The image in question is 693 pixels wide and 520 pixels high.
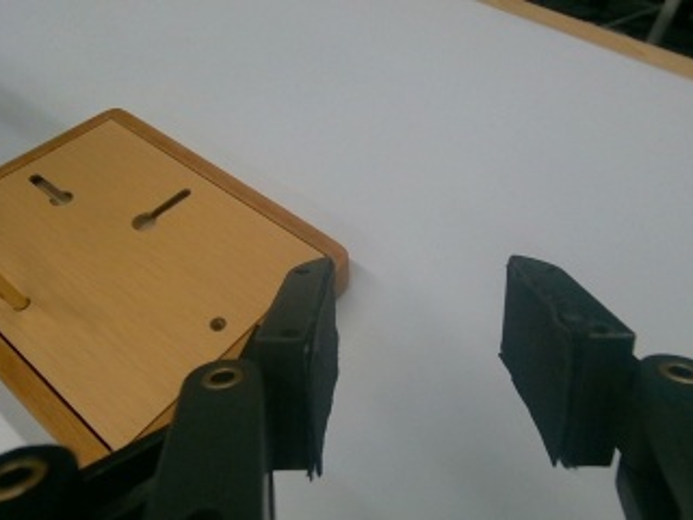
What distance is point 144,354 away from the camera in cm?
17.8

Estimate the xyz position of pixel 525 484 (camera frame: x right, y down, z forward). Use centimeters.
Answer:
(6.8, 8.5, 17.4)

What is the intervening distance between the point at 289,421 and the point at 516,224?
0.204m

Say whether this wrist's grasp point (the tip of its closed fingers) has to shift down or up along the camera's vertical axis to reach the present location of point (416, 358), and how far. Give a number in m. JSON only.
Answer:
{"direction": "down", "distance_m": 0.037}

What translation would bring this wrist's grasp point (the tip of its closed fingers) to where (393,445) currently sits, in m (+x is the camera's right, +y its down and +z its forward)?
(0.002, 0.066, 0.073)

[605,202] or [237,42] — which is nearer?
[605,202]

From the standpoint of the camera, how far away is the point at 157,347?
0.179 metres

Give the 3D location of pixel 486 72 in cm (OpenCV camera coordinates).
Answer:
(9.9, -13.2, 32.5)

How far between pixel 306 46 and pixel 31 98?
185mm

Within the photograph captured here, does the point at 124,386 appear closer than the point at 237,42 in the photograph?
Yes

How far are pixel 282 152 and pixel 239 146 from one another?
0.027 metres

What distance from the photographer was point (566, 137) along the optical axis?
0.926 ft

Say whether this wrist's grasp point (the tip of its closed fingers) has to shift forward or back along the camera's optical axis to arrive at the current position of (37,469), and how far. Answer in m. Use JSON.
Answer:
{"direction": "back", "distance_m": 0.053}

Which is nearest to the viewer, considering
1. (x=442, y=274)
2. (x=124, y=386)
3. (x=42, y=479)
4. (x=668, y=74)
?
(x=42, y=479)

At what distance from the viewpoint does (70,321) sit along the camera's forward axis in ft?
0.614

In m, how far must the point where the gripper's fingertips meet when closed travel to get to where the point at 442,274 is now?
0.122

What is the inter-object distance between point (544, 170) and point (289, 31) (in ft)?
0.732

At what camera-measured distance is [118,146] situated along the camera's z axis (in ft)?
0.816

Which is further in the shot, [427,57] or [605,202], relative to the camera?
[427,57]

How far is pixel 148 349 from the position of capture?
179 mm

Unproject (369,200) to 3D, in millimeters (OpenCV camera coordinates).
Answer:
(13, -33, 258)

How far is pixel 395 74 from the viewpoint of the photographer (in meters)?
0.327

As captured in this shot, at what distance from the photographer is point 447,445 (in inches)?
7.21

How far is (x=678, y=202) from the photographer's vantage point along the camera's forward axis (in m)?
0.247

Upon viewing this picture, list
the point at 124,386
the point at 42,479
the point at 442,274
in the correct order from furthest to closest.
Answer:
the point at 442,274 > the point at 124,386 > the point at 42,479

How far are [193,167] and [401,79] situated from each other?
163 millimetres

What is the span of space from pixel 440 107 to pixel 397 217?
10.0 cm
